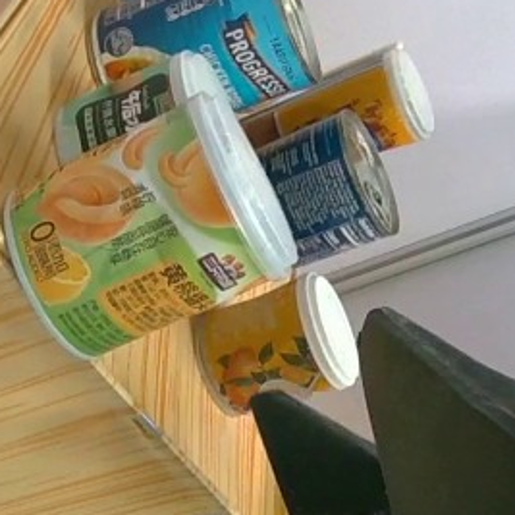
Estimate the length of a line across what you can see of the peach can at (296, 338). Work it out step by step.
Actual size ≈ 8.9 cm
Edges: (200, 362), (350, 325)
Size in the image = √((350 − 200)² + (362 − 325)²) = 154 px
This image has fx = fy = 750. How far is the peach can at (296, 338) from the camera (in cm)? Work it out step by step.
Depth = focal length × actual size ÷ size in the image = 750 × 8.9 ÷ 154 = 43.3 cm
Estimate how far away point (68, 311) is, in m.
0.27
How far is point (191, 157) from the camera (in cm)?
25.3
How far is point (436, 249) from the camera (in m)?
1.02
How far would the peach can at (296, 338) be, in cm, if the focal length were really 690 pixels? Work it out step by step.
Depth = focal length × actual size ÷ size in the image = 690 × 8.9 ÷ 154 = 39.9 cm
